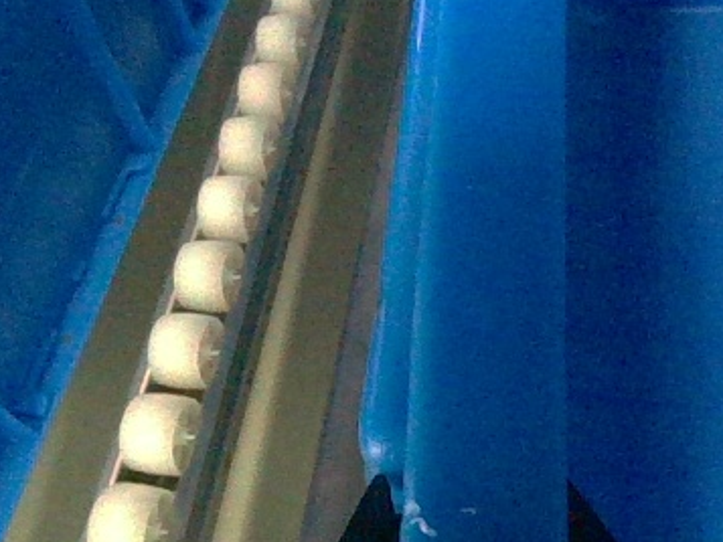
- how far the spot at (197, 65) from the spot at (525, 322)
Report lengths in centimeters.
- 36.6 cm.
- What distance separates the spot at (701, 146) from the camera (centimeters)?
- 26.0 cm.
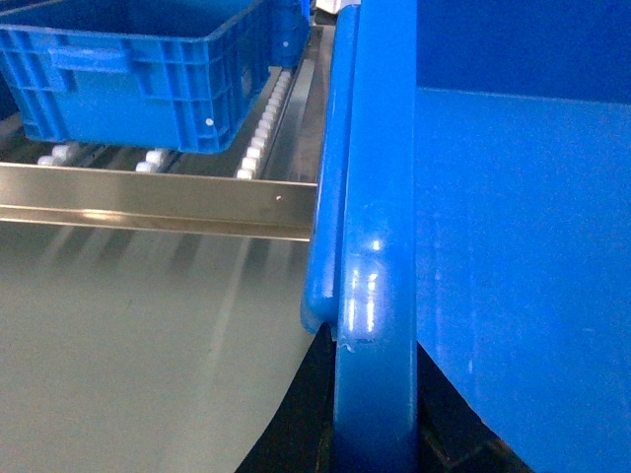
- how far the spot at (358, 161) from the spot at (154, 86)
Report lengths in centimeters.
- 56.1 cm.
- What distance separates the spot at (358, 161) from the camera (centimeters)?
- 8.6 cm.
